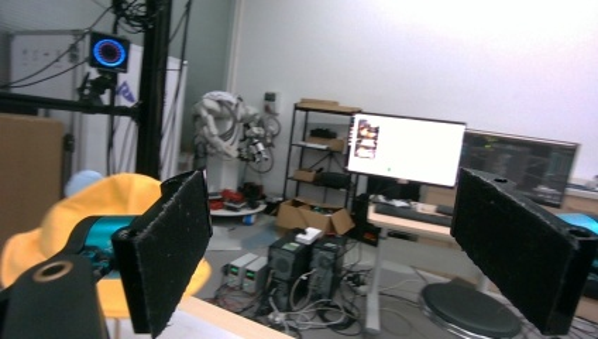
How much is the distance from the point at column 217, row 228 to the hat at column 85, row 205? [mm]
2581
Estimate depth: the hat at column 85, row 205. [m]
0.354
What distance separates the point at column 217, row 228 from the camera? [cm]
283.6
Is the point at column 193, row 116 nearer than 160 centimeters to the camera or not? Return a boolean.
false
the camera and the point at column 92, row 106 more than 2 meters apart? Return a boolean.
false
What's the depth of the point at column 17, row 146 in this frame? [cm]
150.9
